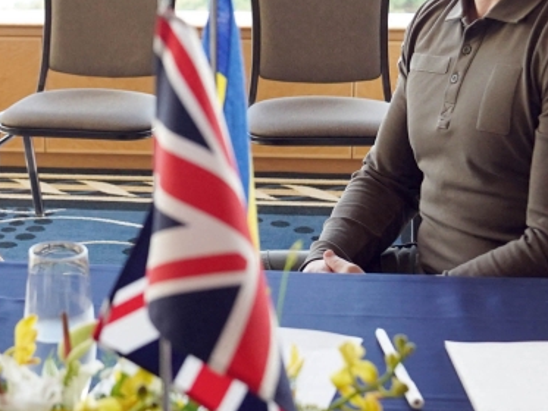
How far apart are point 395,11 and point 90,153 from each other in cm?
144

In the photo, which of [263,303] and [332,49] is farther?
[332,49]

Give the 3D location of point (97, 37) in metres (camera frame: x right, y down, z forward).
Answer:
(-0.61, -0.58, 4.34)

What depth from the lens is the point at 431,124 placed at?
2.32 metres

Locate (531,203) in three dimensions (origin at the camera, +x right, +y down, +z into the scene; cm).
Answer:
(41, 0, 210)

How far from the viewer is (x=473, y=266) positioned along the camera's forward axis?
215cm

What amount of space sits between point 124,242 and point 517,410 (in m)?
2.87

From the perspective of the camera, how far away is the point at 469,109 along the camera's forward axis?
88.2 inches

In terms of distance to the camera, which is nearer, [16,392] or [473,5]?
[16,392]

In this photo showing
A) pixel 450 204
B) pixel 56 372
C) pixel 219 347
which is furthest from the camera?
pixel 450 204

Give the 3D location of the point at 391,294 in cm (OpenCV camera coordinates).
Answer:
(15, 12, 170)

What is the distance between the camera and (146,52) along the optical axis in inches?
169

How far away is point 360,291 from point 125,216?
9.54 ft

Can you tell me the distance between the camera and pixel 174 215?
82 cm

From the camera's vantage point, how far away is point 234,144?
0.93 meters

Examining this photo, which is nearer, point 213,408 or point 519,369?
point 213,408

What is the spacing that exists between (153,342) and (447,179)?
57.1 inches

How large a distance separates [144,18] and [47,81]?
924mm

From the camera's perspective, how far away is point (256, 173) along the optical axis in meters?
5.07

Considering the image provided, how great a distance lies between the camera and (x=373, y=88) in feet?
16.8

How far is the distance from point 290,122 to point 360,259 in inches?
58.6

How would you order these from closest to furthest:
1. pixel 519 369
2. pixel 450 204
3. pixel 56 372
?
pixel 56 372 < pixel 519 369 < pixel 450 204

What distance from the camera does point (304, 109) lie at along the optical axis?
4003 mm
